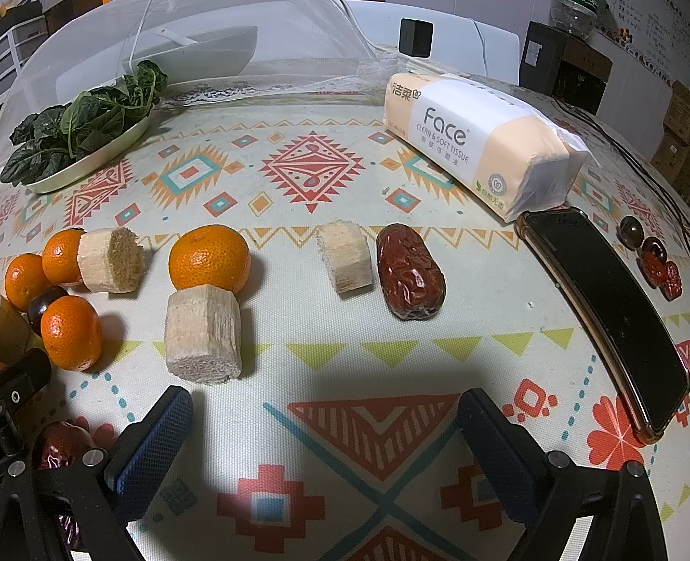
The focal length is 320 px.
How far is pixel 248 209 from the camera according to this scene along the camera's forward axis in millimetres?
182

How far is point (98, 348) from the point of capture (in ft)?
0.348

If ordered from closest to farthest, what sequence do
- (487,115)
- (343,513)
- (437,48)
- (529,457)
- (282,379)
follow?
1. (529,457)
2. (343,513)
3. (282,379)
4. (487,115)
5. (437,48)

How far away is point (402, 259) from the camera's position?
127 millimetres

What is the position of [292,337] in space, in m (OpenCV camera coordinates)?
(-0.022, 0.024, 0.130)

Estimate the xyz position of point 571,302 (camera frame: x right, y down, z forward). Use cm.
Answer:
(13.0, 1.0, 14.9)

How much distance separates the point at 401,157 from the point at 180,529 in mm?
260

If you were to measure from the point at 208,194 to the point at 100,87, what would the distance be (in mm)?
209

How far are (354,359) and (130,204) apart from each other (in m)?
0.190

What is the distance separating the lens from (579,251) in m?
0.159

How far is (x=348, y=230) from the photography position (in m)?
0.129

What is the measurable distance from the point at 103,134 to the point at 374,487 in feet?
1.062

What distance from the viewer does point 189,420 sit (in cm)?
10.0

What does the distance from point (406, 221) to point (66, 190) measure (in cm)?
30.4

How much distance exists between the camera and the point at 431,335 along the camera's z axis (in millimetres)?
134

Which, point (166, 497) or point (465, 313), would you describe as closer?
point (166, 497)

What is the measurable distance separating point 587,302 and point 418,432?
0.116 metres

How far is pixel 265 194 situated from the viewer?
192mm

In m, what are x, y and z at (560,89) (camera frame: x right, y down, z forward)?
(0.909, -0.804, 0.918)

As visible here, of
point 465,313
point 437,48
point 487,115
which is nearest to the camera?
point 465,313

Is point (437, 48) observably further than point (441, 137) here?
Yes

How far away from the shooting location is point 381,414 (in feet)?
0.364

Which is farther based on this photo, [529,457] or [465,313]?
[465,313]
